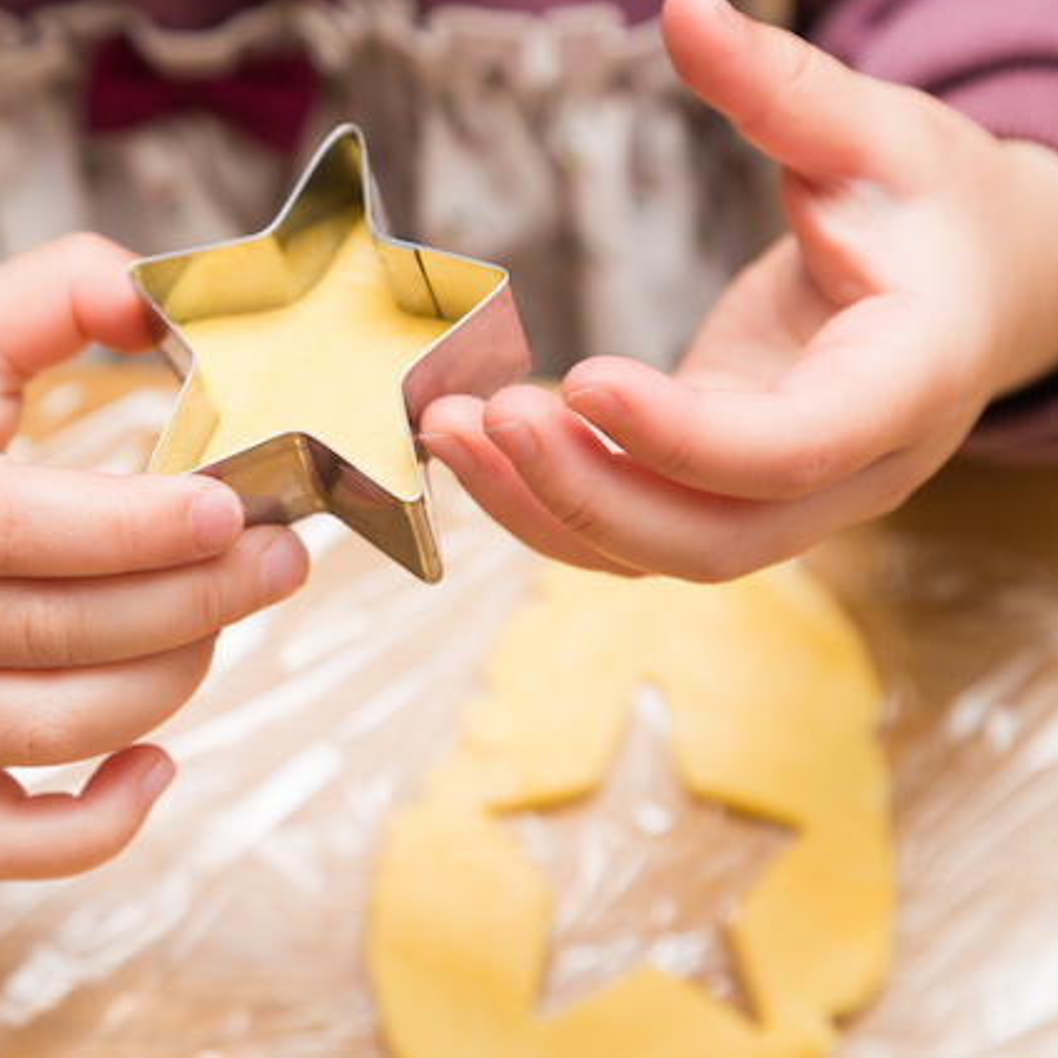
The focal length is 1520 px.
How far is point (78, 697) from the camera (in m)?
0.166
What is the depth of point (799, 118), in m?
0.160
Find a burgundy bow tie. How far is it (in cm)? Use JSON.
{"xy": [230, 96], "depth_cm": 27.9}
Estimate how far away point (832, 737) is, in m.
0.215
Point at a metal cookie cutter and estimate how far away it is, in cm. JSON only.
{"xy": [293, 275], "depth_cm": 16.6}
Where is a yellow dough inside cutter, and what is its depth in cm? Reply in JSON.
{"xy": [320, 368], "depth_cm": 15.9}
